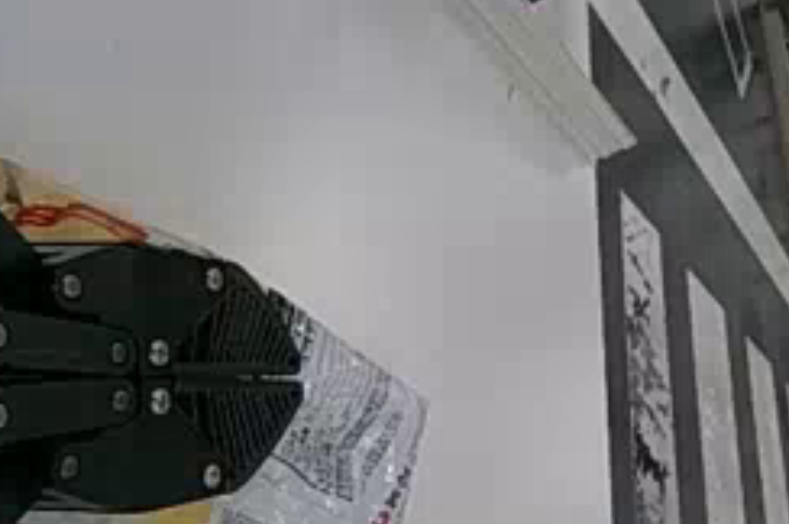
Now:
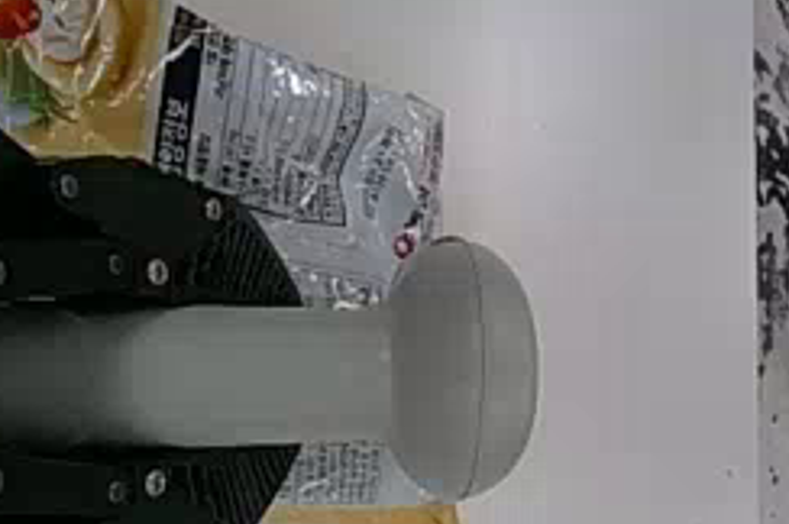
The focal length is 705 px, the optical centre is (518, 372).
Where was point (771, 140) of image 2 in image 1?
hidden
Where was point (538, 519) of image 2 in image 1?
out of view
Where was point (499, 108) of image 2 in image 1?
[435, 371]
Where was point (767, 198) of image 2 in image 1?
hidden
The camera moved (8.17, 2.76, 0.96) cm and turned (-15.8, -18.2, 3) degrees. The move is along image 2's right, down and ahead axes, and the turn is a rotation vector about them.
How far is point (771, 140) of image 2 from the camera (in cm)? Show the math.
In image 1: hidden, so can't triangulate
Depth ≈ 188.6 cm
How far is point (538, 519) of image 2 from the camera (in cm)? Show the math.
In image 1: out of view, so can't triangulate
Depth ≈ 35.4 cm
